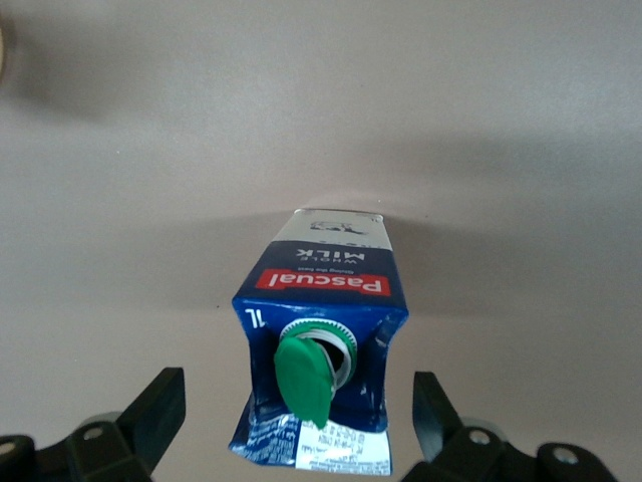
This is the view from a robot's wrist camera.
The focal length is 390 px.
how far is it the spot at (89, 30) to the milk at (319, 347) Roughly 12.7 in
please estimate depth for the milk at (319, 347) Roughly 5.5 in
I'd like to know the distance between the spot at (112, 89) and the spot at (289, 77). Roughly 5.8 in
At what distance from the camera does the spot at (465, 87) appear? Roughly 11.7 in
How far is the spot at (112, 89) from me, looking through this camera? Roughly 12.4 in
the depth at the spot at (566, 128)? Roughly 11.8 in
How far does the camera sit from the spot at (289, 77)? Roughly 12.0 in
